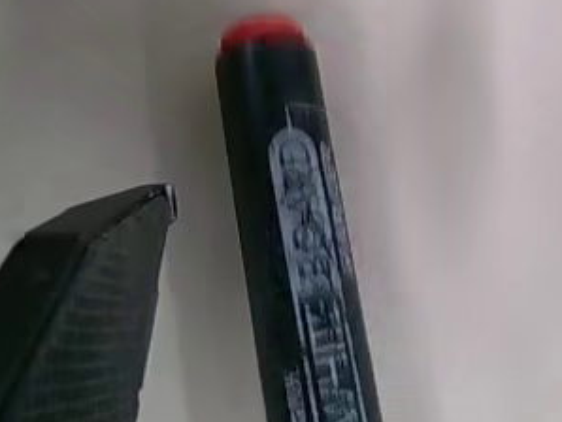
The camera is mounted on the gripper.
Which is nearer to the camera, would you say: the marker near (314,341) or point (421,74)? the marker near (314,341)
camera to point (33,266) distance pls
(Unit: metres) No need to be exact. 0.07 metres
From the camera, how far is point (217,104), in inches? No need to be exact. 6 inches
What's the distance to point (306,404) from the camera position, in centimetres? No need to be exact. 13 centimetres
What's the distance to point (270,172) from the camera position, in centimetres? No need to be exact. 13 centimetres
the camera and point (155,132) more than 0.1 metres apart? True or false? true
